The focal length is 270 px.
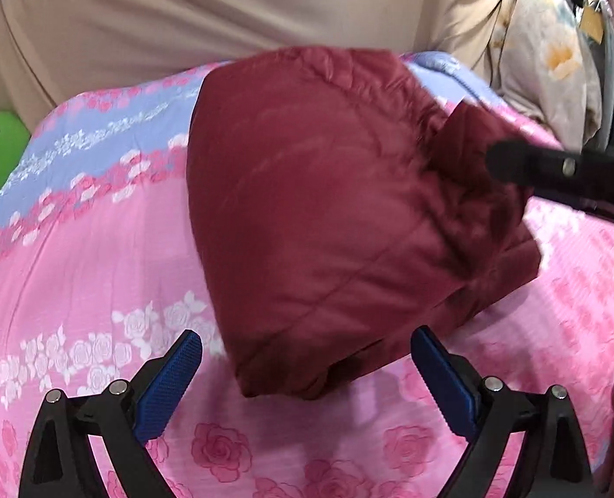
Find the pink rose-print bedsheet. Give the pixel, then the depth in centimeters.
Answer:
[86, 274], 20.2 centimeters

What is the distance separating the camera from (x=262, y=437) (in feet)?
0.404

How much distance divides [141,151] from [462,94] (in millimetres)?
649

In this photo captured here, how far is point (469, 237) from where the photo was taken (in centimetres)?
10.3

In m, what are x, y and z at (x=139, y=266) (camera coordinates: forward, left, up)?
(0.210, 0.154, -0.015)

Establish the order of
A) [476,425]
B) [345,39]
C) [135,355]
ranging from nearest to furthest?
1. [476,425]
2. [135,355]
3. [345,39]

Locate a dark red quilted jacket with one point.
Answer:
(326, 213)

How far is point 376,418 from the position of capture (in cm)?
12.9

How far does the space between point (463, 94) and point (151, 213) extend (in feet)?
2.087

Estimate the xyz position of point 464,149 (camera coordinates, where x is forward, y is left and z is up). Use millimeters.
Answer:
(110, -79, 51)

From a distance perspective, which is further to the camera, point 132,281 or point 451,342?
point 132,281

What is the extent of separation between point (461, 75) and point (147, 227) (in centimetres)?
70.1

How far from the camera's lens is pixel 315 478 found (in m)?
0.106

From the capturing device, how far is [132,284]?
0.645 feet

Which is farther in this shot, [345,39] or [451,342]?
[345,39]

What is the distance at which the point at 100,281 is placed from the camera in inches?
7.79

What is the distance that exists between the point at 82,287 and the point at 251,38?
0.575m

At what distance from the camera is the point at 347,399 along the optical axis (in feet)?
0.455

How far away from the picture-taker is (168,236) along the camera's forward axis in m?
0.234
